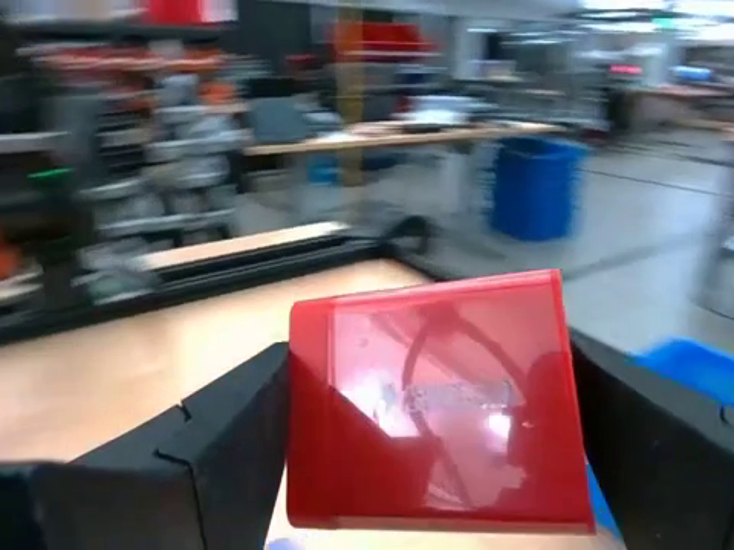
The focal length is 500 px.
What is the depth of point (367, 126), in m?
2.651
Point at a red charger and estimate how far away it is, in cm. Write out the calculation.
Location: (435, 445)
Edges: (291, 401), (575, 401)
Size in the image = 575 - 291 = 284 px
True size ≈ 5.1 cm
Distance from the camera = focal length × true size / size in the image = 500 × 5.1 / 284 = 9.0 cm
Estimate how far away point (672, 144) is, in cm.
493.8
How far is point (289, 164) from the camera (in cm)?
244.5
